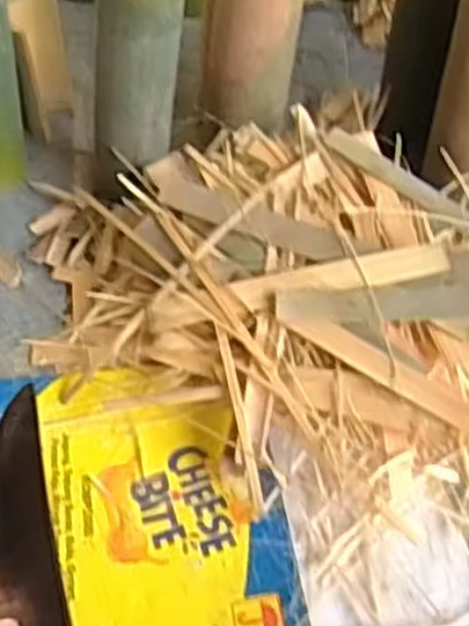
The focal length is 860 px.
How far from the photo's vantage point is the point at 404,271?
2.607 feet

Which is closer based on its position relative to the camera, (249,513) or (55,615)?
(55,615)

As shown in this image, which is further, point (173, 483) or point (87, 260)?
point (87, 260)

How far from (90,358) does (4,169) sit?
0.281m

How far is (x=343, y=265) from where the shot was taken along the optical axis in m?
0.796

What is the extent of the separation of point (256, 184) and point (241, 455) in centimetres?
27.3

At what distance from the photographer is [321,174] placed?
87.0 cm

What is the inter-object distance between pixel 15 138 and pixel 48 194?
74 millimetres

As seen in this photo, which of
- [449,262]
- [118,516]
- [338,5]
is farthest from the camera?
[338,5]

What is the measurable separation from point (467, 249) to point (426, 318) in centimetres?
9.4

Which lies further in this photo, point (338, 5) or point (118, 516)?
point (338, 5)

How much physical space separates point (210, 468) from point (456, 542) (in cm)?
20.8

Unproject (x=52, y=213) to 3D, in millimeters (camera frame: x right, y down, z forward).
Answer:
(-203, -111, 952)

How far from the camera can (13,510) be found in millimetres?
399

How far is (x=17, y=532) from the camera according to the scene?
39.3 centimetres

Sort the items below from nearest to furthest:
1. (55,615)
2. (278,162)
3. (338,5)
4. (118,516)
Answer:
(55,615), (118,516), (278,162), (338,5)

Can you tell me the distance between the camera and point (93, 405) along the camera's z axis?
79.2cm

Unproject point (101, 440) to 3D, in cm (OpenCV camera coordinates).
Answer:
(-11.8, 11.2, 77.0)

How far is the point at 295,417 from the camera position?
0.758 m

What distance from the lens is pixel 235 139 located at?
913mm

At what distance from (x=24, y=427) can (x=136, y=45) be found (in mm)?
505

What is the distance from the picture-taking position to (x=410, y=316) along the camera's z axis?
0.798m

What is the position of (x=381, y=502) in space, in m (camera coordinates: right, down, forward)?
(0.121, 0.155, 0.736)
